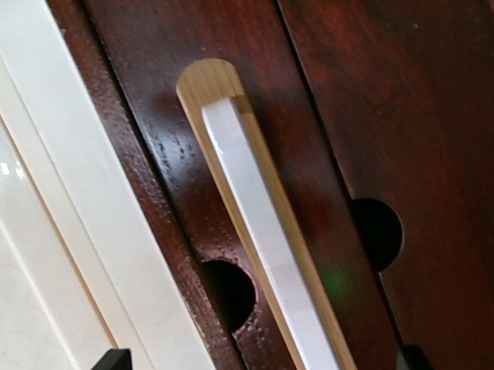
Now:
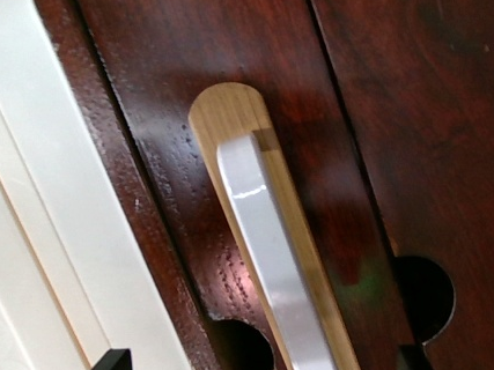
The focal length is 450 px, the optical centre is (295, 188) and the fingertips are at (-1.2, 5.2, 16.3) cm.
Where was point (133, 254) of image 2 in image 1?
[132, 206]
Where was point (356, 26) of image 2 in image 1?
[311, 10]
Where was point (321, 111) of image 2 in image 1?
[285, 81]
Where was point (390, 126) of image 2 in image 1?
[342, 91]
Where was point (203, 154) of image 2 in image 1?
[189, 118]
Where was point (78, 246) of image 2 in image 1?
[84, 202]
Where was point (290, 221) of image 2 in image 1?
[265, 171]
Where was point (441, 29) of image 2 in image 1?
[379, 11]
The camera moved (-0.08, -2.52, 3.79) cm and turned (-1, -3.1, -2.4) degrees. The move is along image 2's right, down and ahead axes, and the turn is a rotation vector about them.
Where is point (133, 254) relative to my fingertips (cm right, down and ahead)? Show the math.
Same point in image 1: (132, 206)
Lens distortion: small
Corrected for the turn = (132, 206) rotated by (1, 3.1, 2.4) degrees = (159, 192)
Disparity in y = 192 - 254 = -62 px
Pixels from centre = 192 - 188 = 4 px
Depth = (focal length · move down - pixels from centre · move ahead) / disparity = (450 · (-2.52) - 4 · 3.79) / (-62) = (-1134 - 15.16) / (-62) = -1149.16 / (-62) = 18.5 cm
Right of the camera = (x - centre x) · depth / focal length = (133 - 295) · 18.5 / 450 = -6.7 cm
Down from the camera = (y - centre y) · depth / focal length = (254 - 188) · 18.5 / 450 = 2.7 cm
From the fingertips = (right, down, depth) - fingertips = (-6.7, 2.7, 18.5) - (-1.2, 5.2, 16.3) = (-5.5, -2.5, 2.2) cm
Between the fingers? no
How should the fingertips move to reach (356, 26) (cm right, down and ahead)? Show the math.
Same point in image 1: (311, 10)
Lens distortion: small
Corrected for the turn = (311, 10) rotated by (1, 3.1, 2.4) degrees = (343, 1)
Disparity in y = 1 - 26 = -25 px
Pixels from centre = 1 - 188 = -187 px
Depth = (focal length · move down - pixels from centre · move ahead) / disparity = (450 · (-2.52) - (-187) · 3.79) / (-25) = (-1134 - (-708.73)) / (-25) = -425.27 / (-25) = 17.0 cm
Right of the camera = (x - centre x) · depth / focal length = (356 - 295) · 17.0 / 450 = 2.3 cm
Down from the camera = (y - centre y) · depth / focal length = (26 - 188) · 17.0 / 450 = -6.1 cm
From the fingertips = (right, down, depth) - fingertips = (2.3, -6.1, 17.0) - (-1.2, 5.2, 16.3) = (3.5, -11.3, 0.7) cm
Between the fingers? no
